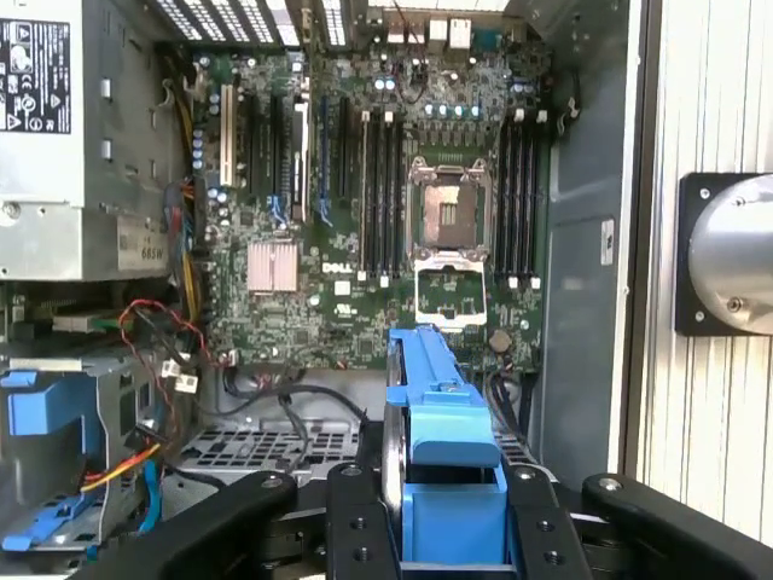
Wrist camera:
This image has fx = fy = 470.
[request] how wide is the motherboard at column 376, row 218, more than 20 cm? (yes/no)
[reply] yes
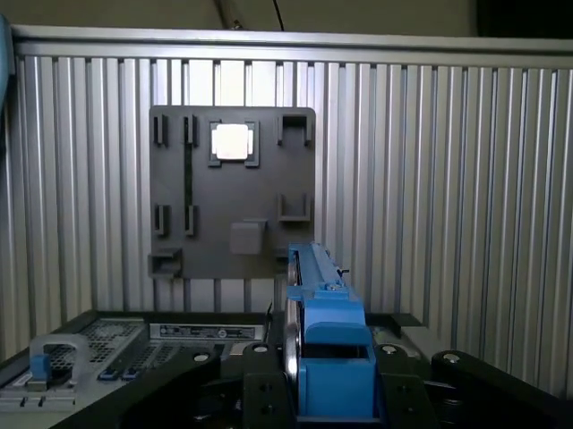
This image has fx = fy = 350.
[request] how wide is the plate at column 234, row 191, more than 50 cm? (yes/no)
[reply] no
